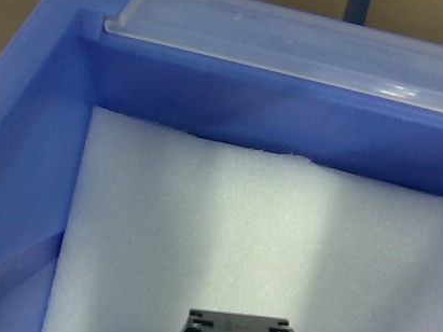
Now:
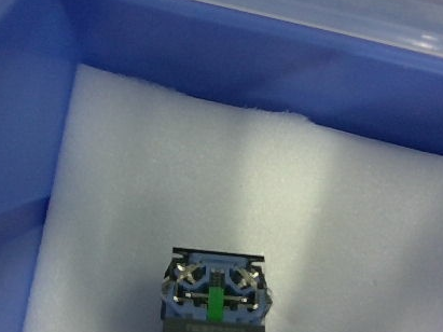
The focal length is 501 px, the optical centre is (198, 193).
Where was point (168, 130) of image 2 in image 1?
[178, 170]
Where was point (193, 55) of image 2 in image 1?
[204, 103]
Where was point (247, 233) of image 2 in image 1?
[253, 268]
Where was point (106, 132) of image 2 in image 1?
[119, 171]
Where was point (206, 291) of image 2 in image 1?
moved
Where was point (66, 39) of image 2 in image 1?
[85, 86]
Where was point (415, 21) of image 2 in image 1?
[412, 77]
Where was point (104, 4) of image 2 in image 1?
[123, 57]
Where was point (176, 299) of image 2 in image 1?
moved
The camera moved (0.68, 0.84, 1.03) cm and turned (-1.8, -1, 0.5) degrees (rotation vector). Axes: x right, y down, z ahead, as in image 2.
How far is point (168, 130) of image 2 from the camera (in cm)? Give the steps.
Match in image 1: (178, 170)
Lens distortion: small
With the camera's turn undone = (178, 170) rotated by (1.8, 1, -0.5) degrees = (186, 154)
Parallax in y = 154 − 130 = 24 px
Pixels from centre = 154 − 193 = -39 px
Depth = (focal length × move down − pixels from centre × move ahead) / parallax = (501 × 0.84 − (-39) × 1.03) / 24 = (420.84 − (-40.17)) / 24 = 461.01 / 24 = 19.2 cm
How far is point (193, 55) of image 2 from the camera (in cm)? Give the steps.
Match in image 1: (204, 103)
Lens distortion: small
With the camera's turn undone = (204, 103) rotated by (1.8, 1, -0.5) degrees = (212, 87)
Parallax in y = 87 − 55 = 32 px
Pixels from centre = 87 − 193 = -106 px
Depth = (focal length × move down − pixels from centre × move ahead) / parallax = (501 × 0.84 − (-106) × 1.03) / 32 = (420.84 − (-109.18)) / 32 = 530.02 / 32 = 16.6 cm
